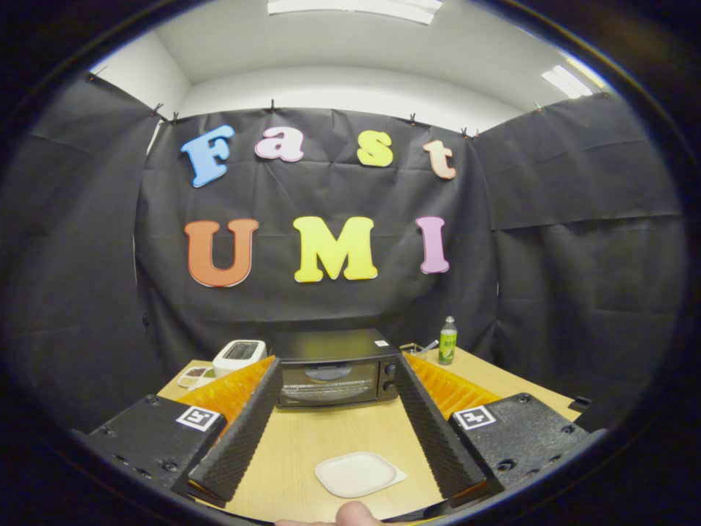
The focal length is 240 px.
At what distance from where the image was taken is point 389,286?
1020 millimetres

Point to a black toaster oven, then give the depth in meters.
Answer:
(334, 369), 0.510 meters

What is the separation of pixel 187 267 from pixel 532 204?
1.657m

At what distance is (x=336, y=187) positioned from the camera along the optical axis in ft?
3.304

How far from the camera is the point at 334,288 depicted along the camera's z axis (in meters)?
0.964

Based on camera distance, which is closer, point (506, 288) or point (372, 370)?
point (372, 370)

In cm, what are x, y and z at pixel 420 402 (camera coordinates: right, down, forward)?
(3.5, 7.6, 9.0)

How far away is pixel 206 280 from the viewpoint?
0.820 m

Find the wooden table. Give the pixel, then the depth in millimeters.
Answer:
(334, 431), 413 millimeters

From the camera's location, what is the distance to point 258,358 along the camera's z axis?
56.0 centimetres

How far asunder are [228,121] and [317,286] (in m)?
1.061

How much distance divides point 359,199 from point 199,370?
3.466 feet

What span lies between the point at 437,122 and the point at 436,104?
0.260 metres

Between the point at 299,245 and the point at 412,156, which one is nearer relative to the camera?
the point at 299,245

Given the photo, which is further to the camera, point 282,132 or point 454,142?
point 454,142

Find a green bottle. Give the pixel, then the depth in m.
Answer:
[447,341], 0.743 m

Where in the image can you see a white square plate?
(356, 473)

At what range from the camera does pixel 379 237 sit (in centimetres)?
104.1

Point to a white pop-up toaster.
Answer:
(238, 354)

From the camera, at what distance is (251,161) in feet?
2.962

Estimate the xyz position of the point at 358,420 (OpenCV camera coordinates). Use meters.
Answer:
(0.026, 0.455, 0.463)

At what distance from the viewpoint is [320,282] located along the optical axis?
952mm
